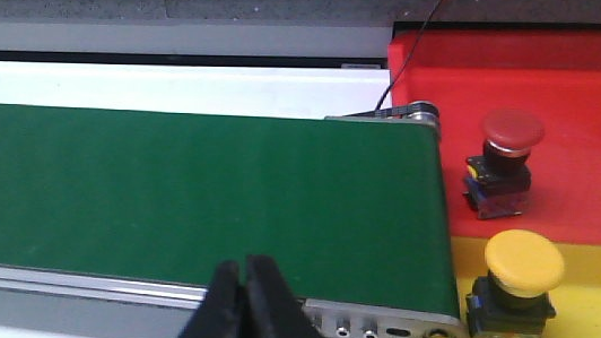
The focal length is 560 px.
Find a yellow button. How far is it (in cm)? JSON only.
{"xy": [525, 260], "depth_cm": 29.0}
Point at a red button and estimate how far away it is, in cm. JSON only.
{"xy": [512, 129], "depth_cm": 36.6}
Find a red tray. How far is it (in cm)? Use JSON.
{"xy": [542, 72], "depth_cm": 53.1}
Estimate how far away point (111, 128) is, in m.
0.42
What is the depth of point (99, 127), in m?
0.42
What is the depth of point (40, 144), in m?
0.41
